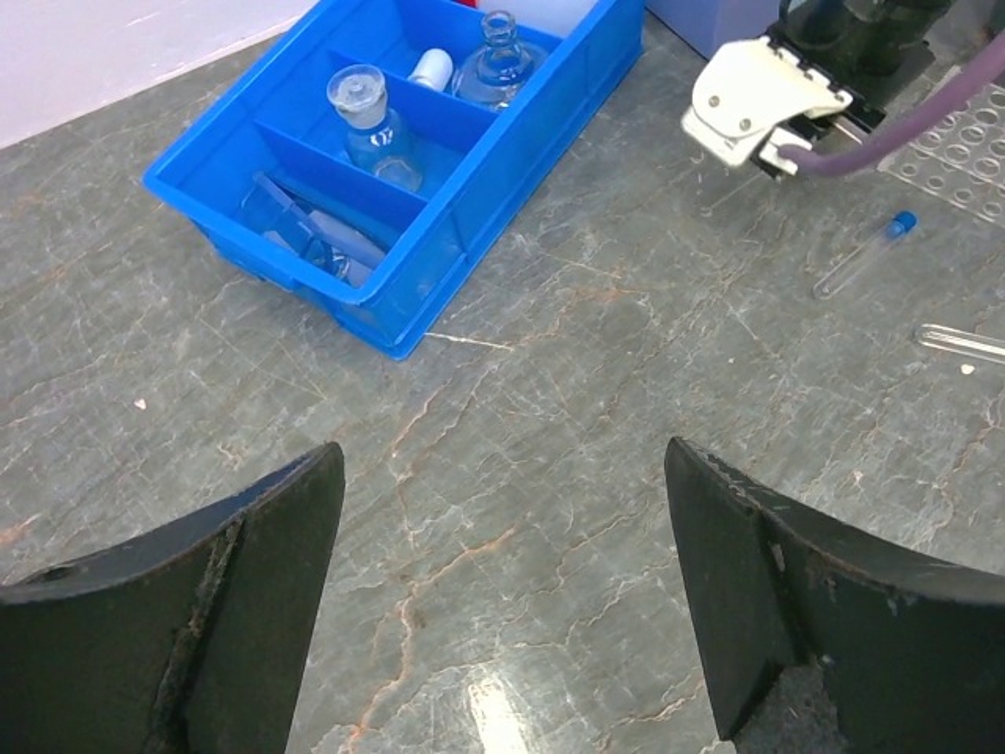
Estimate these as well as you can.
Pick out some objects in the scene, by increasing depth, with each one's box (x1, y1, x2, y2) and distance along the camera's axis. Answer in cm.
1. clear plastic tube: [914, 324, 1005, 364]; 36.8 cm
2. blue plastic bin: [144, 0, 644, 358]; 36.9 cm
3. test tube with blue cap: [813, 210, 917, 300]; 39.8 cm
4. metal perforated plate: [879, 85, 1005, 228]; 41.6 cm
5. clear glass bottle: [327, 64, 422, 192]; 42.3 cm
6. clear glass bottle: [452, 11, 548, 110]; 42.6 cm
7. white plastic bottle: [408, 49, 454, 91]; 48.2 cm

